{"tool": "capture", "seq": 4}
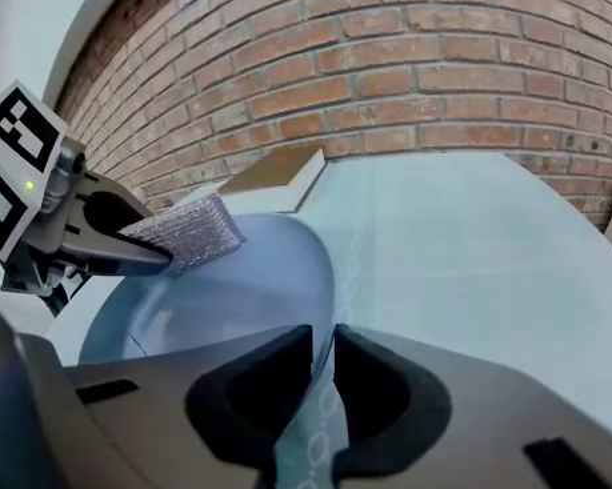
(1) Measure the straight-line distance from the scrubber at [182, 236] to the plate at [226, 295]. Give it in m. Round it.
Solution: 0.07 m.
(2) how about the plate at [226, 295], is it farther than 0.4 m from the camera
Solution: No.
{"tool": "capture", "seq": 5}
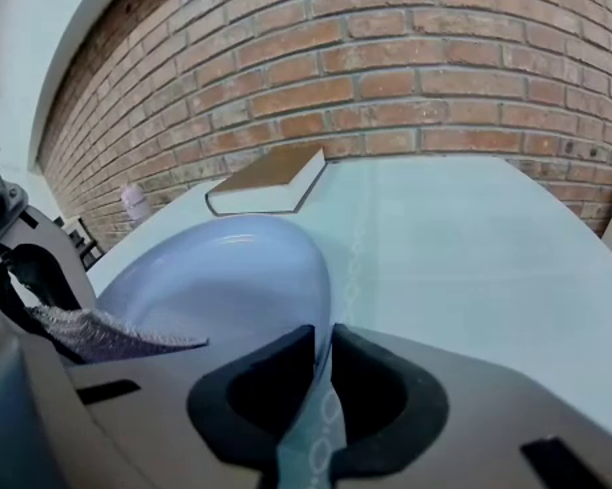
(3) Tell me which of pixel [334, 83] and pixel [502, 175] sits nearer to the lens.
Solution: Pixel [502, 175].
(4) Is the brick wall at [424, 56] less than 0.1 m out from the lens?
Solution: No.
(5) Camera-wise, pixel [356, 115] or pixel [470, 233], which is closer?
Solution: Pixel [470, 233].
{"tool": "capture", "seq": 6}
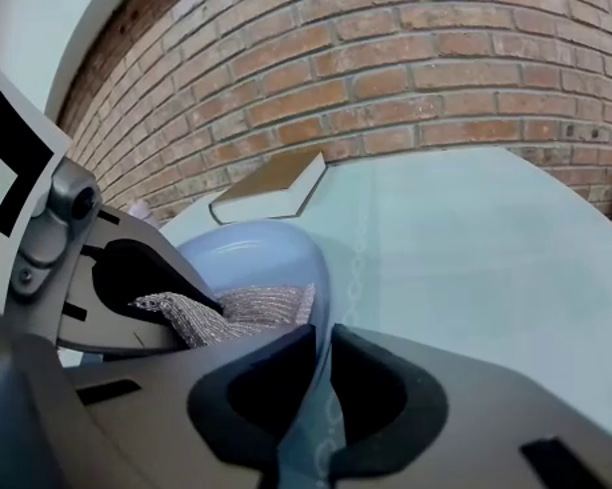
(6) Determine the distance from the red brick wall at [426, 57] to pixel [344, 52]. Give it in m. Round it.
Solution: 0.16 m.
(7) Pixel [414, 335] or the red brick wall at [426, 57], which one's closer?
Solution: Pixel [414, 335].
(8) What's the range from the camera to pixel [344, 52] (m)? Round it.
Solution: 0.29 m.
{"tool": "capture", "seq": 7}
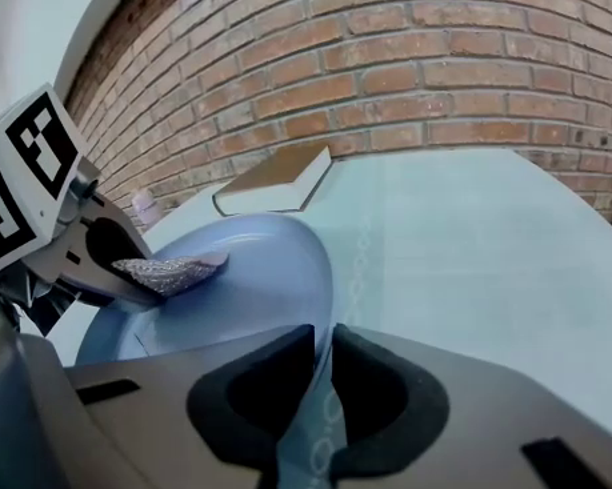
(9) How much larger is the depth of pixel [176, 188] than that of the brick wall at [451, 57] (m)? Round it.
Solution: 0.44 m.
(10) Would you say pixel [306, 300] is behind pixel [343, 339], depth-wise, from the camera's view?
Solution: Yes.
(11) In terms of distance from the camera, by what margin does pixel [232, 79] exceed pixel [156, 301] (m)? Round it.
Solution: 0.20 m.
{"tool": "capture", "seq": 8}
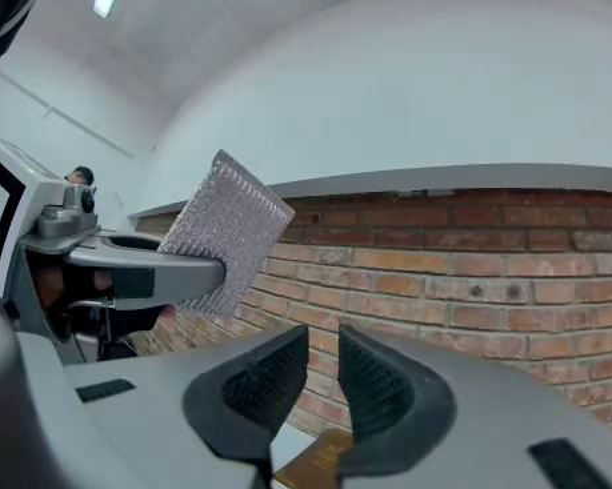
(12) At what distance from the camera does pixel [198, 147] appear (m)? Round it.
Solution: 1.13 m.
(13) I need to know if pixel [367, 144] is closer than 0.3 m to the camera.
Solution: No.
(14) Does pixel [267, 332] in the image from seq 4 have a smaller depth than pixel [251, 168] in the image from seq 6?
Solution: Yes.
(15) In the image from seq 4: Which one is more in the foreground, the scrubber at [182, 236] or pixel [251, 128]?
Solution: The scrubber at [182, 236].
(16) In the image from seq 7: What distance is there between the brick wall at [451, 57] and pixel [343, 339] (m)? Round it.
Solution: 0.49 m.
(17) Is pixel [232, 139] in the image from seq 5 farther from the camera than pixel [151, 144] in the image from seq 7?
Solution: No.
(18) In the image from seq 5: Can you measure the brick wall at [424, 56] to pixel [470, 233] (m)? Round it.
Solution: 0.36 m.
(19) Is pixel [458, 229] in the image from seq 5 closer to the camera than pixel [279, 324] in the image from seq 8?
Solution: Yes.
